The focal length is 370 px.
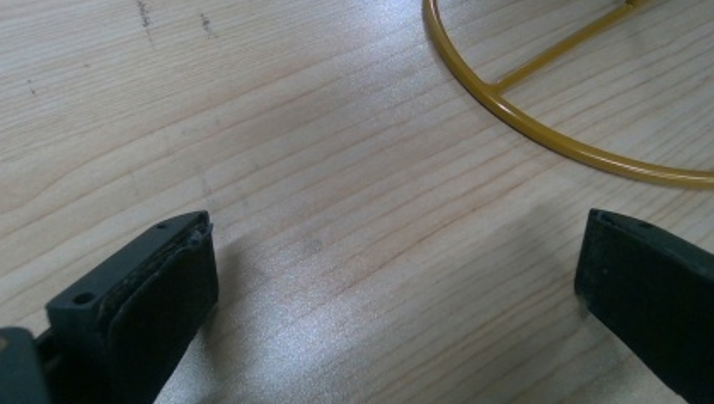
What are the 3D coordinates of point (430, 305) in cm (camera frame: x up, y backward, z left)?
(-3.6, -12.8, -2.5)

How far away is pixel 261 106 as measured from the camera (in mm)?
164

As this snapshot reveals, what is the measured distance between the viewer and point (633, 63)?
0.573 ft

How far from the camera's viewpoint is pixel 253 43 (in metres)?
0.18

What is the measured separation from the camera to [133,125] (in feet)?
0.52

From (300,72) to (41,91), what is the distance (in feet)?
0.39

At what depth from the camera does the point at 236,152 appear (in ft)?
0.50

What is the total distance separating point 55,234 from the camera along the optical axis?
0.14 metres

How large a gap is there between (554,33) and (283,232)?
0.16 metres

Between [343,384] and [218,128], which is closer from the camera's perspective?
[343,384]

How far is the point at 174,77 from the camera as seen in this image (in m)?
0.17

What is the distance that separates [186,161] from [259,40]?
0.07 m

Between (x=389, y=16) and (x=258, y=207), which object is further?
(x=389, y=16)

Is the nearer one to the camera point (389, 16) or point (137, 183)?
point (137, 183)

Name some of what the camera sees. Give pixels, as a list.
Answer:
- yellow wire ring [541, 133]

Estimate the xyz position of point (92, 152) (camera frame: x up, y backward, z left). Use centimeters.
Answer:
(2.1, -15.3, 11.1)

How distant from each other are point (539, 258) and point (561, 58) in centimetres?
10.2

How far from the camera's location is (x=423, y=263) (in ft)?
0.44
